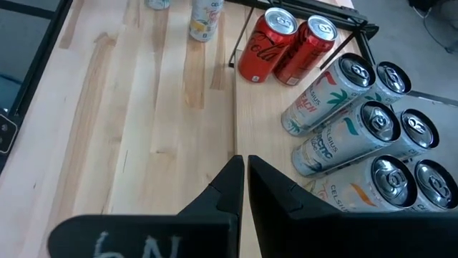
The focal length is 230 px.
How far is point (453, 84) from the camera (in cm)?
232.6
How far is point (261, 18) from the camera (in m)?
0.35
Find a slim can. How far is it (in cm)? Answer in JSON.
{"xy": [369, 187], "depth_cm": 23.2}
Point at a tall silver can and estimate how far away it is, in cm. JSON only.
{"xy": [365, 131], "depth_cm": 25.8}
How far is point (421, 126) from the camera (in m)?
0.28
